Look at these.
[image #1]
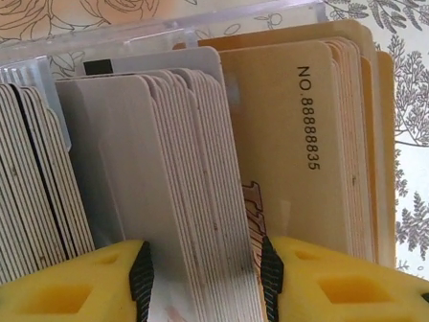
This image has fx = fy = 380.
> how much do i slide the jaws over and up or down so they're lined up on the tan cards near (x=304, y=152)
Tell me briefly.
Jog 0.026 meters to the right and 0.021 meters up.
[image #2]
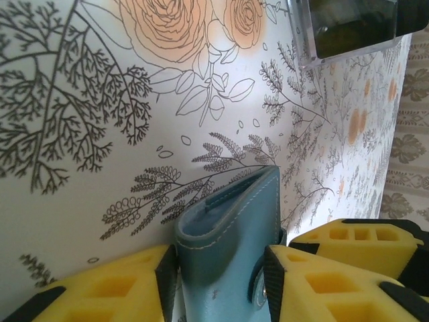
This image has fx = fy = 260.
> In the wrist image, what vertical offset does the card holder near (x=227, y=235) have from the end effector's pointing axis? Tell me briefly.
A correction of 0.009 meters up.
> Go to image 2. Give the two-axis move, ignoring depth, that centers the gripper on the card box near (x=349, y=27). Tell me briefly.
That's 0.068 meters to the right and 0.076 meters up.
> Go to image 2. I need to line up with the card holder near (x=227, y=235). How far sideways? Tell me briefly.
Roughly 0.002 meters to the right for the card holder near (x=227, y=235).
